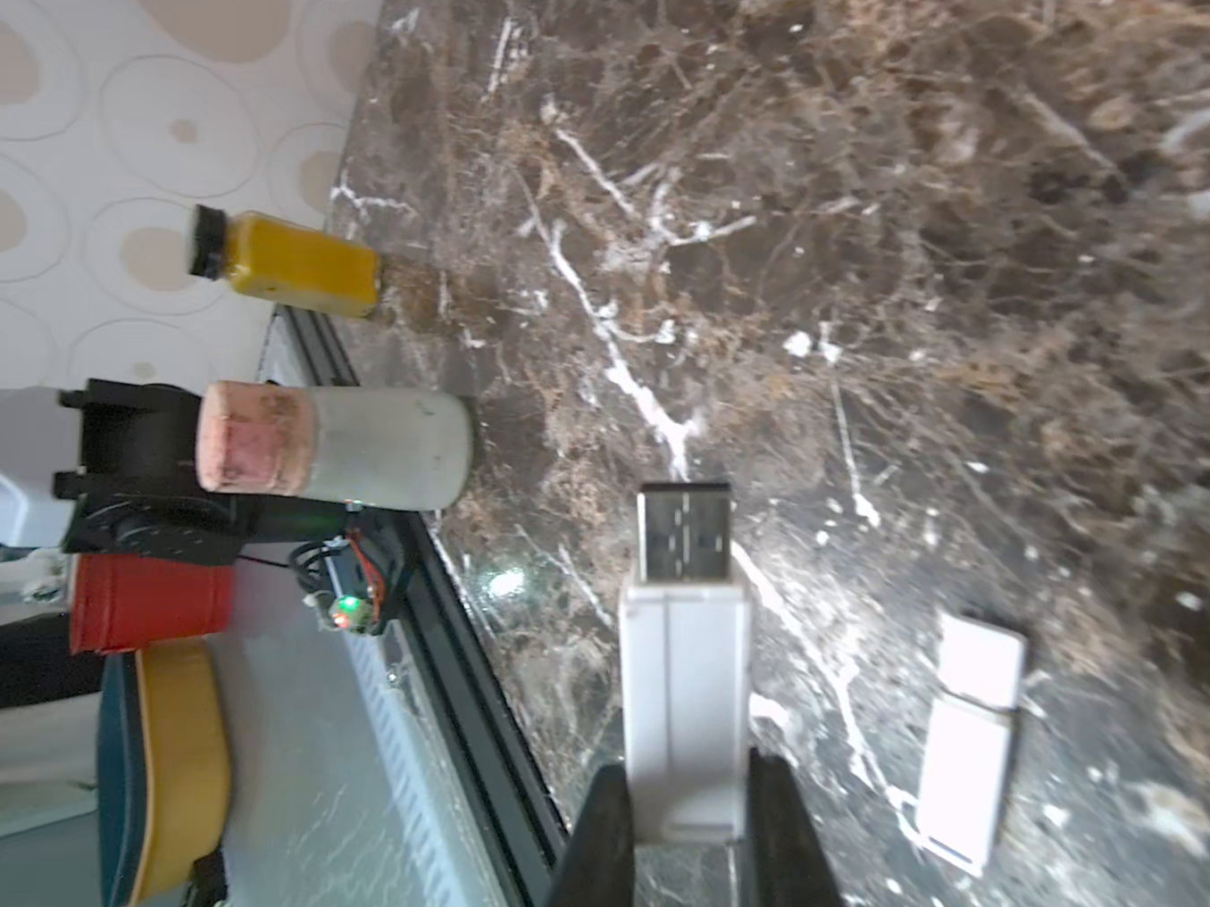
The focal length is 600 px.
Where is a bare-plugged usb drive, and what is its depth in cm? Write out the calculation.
Position in the image: (685, 608)
Edge pixels: (685, 484), (685, 842)
Size in the image = 842 − 484 = 358 px
Actual size ≈ 5.0 cm
Distance = focal length × actual size / size in the image = 600 × 5.0 / 358 = 8.4 cm
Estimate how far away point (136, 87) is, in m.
0.473
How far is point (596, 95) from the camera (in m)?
0.283
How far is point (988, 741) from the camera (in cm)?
14.9
